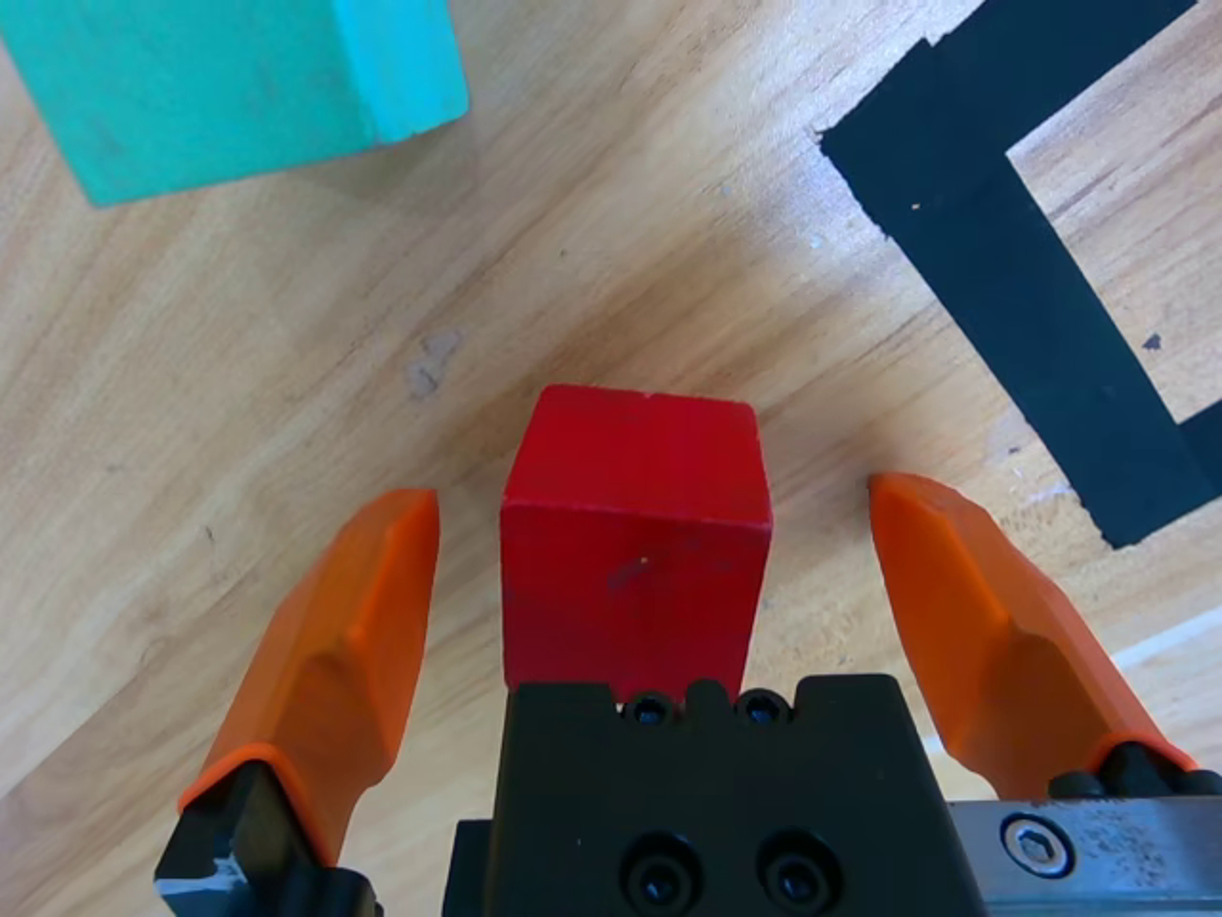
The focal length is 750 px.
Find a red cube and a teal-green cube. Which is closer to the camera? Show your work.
Red cube: pixel (634, 526), depth ≈ 10.6 cm
Teal-green cube: pixel (230, 75), depth ≈ 8.1 cm
Depths: 8.1 < 10.6
Answer: teal-green cube
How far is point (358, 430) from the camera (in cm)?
15.2
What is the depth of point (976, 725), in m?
0.103
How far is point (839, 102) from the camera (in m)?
0.114
